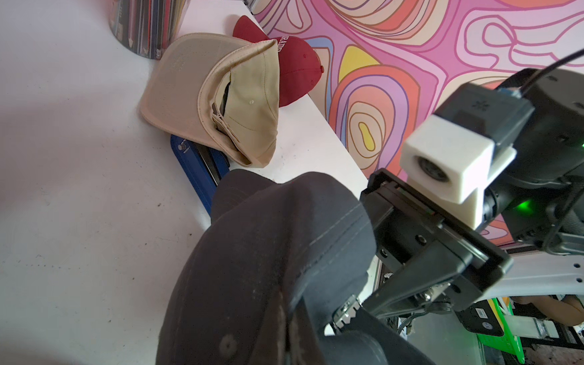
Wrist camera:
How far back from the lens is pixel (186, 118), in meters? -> Its depth is about 0.300 meters.
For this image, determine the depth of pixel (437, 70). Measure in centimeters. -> About 54.3 centimeters.
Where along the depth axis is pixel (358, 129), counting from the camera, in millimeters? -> Depth: 698 millimeters.
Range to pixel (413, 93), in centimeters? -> I'd say 58.9 centimeters.
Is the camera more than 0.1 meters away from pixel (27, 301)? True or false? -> True.
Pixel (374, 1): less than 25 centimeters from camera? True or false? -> False.
